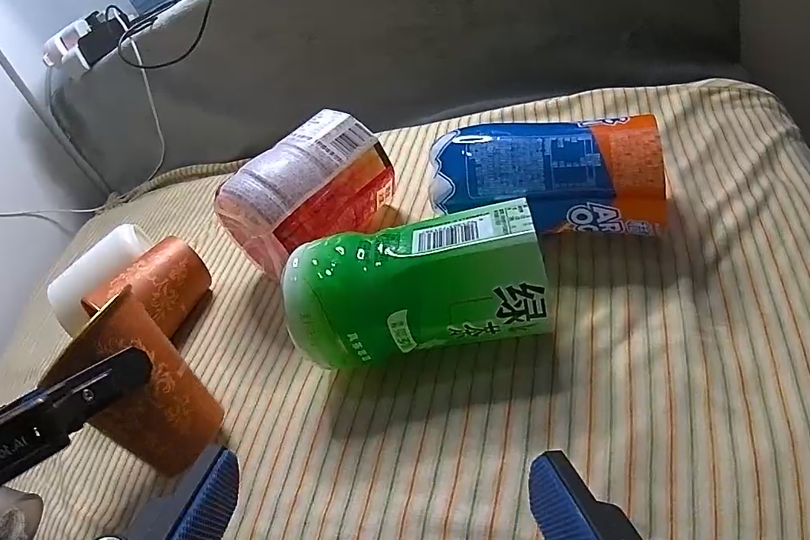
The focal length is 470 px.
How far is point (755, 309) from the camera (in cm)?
17.3
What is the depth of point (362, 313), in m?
0.202
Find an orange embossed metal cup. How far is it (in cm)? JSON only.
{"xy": [167, 423], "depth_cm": 21.6}
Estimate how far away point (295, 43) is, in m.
0.399
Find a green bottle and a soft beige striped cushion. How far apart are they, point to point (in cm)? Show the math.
Green bottle: pixel (455, 278), depth ≈ 19.2 cm
Soft beige striped cushion: pixel (723, 375), depth ≈ 16.5 cm
Gap across the image ≈ 12.5 cm
Depth gap = 19.2 − 16.5 = 2.7 cm
Distance = √(gap across the image² + depth gap²) = √(12.5² + 2.7²) = 12.8 cm
